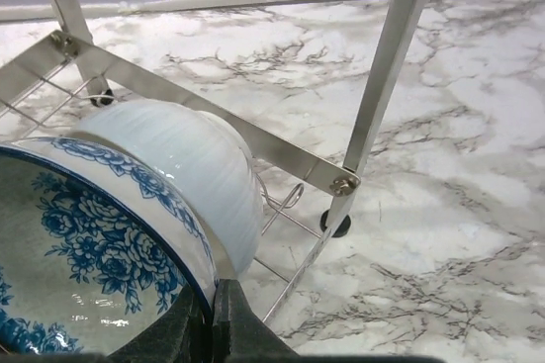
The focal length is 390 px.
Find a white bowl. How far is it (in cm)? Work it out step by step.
Position in the image: (194, 147)
Edges: (119, 102), (259, 232)
Size in the image = √((259 - 119)² + (232 - 102)²) = 191 px
Physical size ≈ 9.0 cm
Distance = focal length · physical size / size in the image = 390 · 9.0 / 191 = 18.4 cm
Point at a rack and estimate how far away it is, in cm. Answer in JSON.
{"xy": [66, 48], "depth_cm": 32.8}
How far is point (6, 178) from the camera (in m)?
0.144
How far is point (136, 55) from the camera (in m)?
0.421
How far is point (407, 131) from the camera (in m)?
0.353
